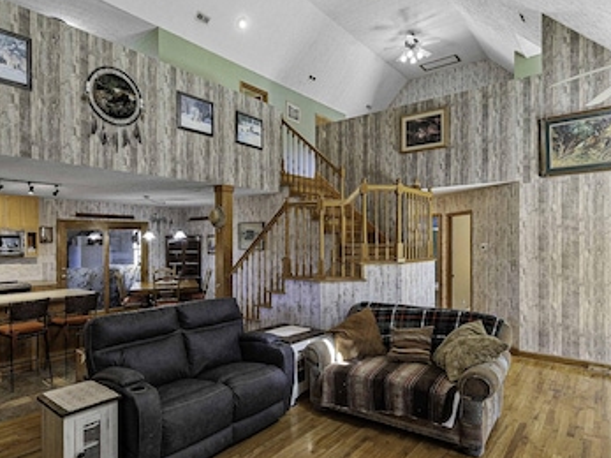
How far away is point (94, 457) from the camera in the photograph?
2444 millimetres

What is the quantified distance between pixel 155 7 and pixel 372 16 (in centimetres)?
353

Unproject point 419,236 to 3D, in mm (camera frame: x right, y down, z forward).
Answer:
(1603, 118, 5930)

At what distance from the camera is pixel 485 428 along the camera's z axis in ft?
10.0

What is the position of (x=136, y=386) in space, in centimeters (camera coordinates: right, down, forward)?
(-108, 101, 266)

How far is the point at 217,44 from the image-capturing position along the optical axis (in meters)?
6.51

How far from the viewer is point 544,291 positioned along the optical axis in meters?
5.59

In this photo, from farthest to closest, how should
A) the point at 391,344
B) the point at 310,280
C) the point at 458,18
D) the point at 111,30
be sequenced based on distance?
the point at 458,18, the point at 111,30, the point at 310,280, the point at 391,344

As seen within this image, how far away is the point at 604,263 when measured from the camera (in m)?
5.22

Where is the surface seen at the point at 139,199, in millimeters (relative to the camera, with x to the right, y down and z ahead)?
(-3051, -527, 7724)

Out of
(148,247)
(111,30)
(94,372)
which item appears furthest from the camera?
(148,247)

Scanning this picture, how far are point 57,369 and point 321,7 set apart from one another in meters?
6.48

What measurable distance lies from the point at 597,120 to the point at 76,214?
26.8ft

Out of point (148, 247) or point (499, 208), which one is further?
point (148, 247)

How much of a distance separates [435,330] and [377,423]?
3.37 feet

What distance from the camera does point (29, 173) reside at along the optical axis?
14.9ft

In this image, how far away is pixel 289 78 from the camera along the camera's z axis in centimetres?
785

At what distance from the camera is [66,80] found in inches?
150

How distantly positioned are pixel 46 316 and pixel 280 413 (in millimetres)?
3050

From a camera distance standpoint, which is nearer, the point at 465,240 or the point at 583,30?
the point at 583,30

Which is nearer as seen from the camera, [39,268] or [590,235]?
[590,235]

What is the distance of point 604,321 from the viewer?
5.19 metres

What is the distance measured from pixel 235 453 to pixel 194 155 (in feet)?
10.8
